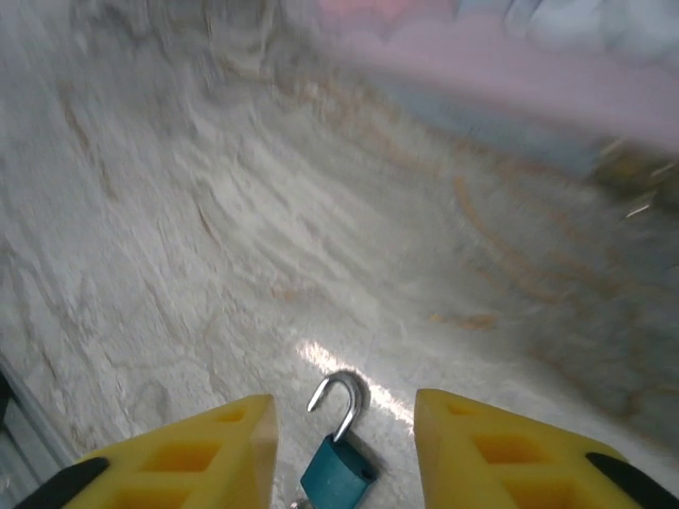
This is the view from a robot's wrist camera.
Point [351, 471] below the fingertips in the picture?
Yes.

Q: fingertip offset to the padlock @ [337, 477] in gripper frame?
To get to the padlock @ [337, 477]: 0.003 m left, 0.072 m down and 0.035 m forward.

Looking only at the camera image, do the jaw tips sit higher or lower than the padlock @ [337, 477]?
The jaw tips are higher in the camera image.

